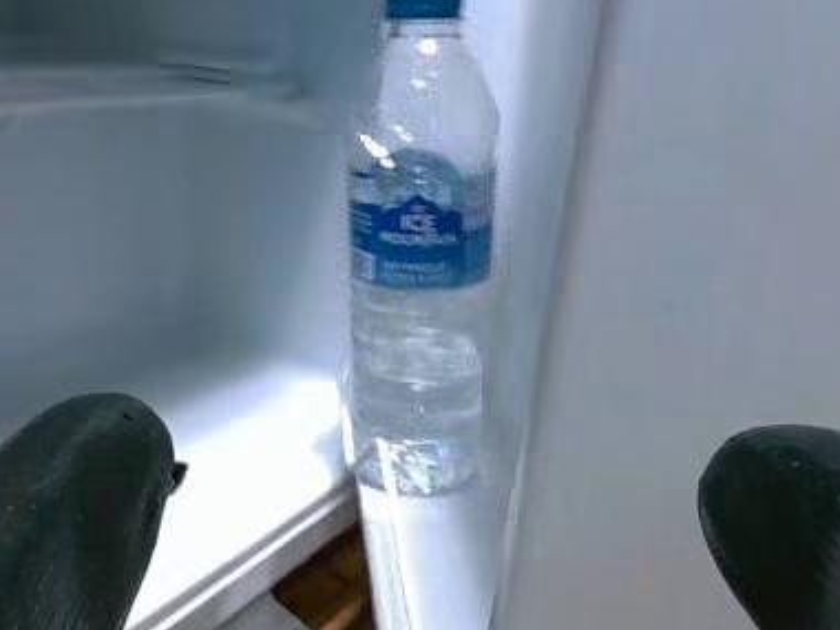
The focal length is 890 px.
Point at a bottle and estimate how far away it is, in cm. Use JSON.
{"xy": [423, 149], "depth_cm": 33.0}
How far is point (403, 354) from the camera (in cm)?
36.3
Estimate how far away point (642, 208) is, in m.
0.140
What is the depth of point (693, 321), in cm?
14.3
